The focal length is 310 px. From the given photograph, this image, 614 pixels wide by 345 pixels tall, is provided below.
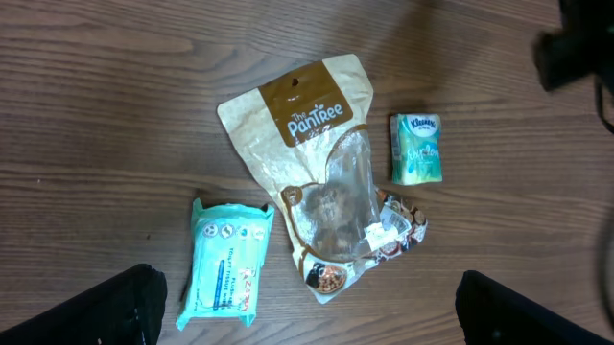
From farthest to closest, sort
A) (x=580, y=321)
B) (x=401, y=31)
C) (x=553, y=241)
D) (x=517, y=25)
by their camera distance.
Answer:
(x=580, y=321)
(x=553, y=241)
(x=517, y=25)
(x=401, y=31)

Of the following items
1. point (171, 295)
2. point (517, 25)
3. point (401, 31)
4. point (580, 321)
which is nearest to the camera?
point (171, 295)

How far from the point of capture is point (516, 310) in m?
0.07

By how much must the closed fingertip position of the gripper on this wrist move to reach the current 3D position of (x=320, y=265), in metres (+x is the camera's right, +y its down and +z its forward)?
(0.014, 0.061, 0.223)

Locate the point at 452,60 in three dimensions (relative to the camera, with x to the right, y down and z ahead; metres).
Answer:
(0.167, -0.130, 0.359)

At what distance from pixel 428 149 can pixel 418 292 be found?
0.625 feet

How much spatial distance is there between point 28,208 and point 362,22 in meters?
0.35

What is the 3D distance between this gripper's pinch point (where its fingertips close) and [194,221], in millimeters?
222

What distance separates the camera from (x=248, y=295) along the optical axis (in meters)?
0.30

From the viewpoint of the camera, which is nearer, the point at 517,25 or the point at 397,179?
the point at 397,179

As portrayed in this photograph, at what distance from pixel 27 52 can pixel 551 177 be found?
1.975 feet

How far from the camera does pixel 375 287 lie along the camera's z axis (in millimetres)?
375

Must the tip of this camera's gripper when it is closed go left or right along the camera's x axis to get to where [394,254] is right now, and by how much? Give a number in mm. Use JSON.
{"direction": "right", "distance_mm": 92}

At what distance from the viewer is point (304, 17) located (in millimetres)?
305

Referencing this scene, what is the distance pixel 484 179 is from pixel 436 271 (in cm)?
13.3

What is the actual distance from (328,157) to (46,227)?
10.13 inches

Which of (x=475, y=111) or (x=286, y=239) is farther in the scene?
(x=475, y=111)

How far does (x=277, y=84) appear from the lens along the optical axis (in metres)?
0.29

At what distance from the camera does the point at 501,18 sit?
369mm

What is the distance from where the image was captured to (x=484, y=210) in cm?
40.5

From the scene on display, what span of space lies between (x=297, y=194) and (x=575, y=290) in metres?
0.48

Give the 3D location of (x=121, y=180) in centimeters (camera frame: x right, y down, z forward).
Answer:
(-17.0, 0.7, 28.0)

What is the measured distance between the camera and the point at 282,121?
0.935ft

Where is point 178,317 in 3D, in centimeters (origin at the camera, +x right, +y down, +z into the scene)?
(-12.1, 13.5, 28.9)

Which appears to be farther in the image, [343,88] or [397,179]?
[397,179]

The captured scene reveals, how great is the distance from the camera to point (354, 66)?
314 mm

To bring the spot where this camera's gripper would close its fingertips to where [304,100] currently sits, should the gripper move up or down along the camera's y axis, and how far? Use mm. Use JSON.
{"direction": "up", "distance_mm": 101}
